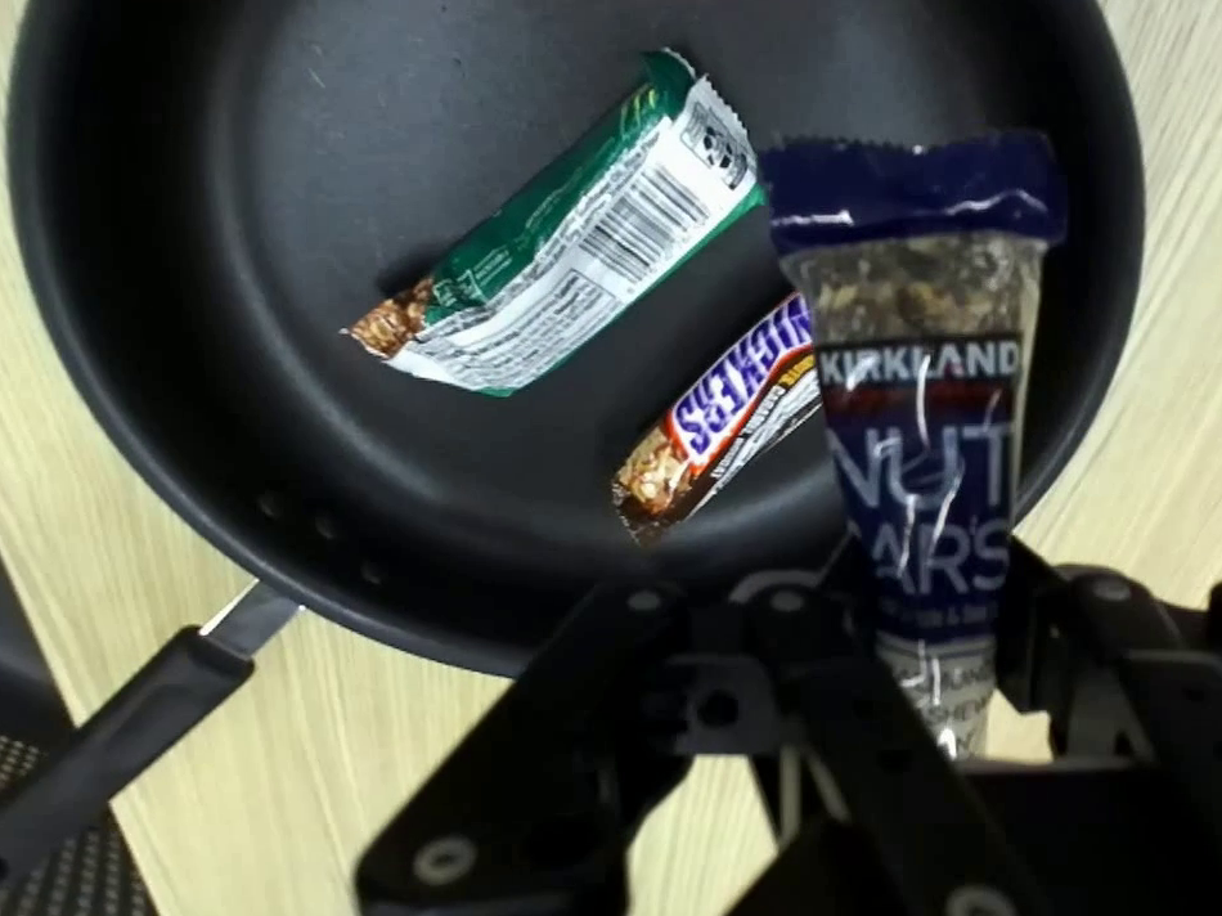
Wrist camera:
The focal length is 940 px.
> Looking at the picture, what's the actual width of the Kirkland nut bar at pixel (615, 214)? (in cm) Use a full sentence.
To grasp the Kirkland nut bar at pixel (615, 214), the gripper must open about 4.4 centimetres.
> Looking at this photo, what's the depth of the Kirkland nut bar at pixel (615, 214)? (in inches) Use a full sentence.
Relative to the camera, the Kirkland nut bar at pixel (615, 214) sits at a depth of 9.9 inches.
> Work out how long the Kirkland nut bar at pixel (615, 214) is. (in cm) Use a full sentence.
The overall length of the Kirkland nut bar at pixel (615, 214) works out to 12.2 centimetres.
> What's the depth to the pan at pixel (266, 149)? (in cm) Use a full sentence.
In camera coordinates, the pan at pixel (266, 149) has a depth of 26.4 centimetres.
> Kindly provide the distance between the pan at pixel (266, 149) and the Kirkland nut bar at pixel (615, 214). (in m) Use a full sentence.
The pan at pixel (266, 149) and the Kirkland nut bar at pixel (615, 214) sit about 0.102 metres from each other.
